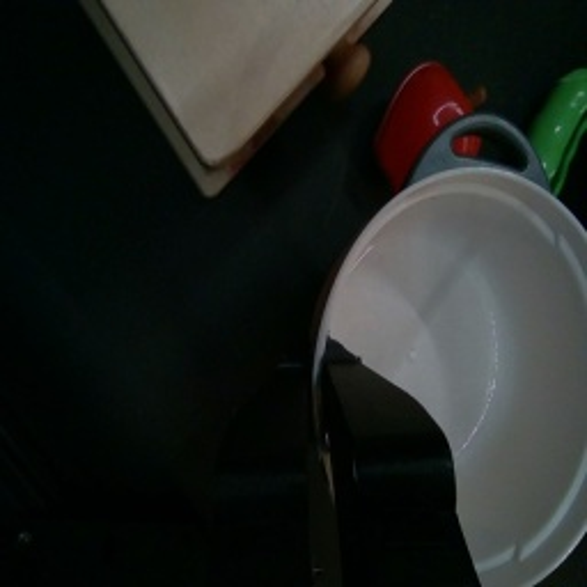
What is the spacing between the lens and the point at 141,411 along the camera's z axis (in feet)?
0.628

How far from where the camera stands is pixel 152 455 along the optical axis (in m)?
0.195

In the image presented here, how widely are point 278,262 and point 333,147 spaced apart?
0.057 metres

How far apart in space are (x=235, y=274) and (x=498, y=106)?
0.595ft

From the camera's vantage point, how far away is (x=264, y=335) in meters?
0.203

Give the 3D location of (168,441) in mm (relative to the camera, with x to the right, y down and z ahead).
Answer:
(-69, 60, 197)

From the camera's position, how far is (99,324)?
0.183 metres

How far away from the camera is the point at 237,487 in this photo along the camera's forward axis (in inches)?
2.81

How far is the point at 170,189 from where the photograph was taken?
0.185 meters

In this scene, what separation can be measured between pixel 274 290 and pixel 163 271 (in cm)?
5.9

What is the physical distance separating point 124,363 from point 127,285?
1.21 inches

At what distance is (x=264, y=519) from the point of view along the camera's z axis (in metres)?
0.071

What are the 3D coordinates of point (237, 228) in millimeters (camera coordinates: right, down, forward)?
(-31, -27, 193)

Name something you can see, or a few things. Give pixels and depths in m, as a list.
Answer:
- red toy [429,108]: 0.172 m

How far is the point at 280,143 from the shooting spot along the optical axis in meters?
0.193
